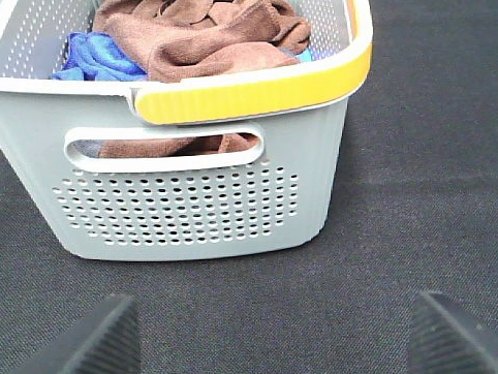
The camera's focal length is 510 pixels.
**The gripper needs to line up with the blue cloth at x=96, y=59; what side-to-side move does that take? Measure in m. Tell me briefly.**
Close to 0.161 m to the left.

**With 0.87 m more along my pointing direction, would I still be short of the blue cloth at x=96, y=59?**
nope

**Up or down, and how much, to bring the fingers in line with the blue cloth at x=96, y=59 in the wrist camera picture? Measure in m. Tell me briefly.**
Shift 0.021 m up to line up.

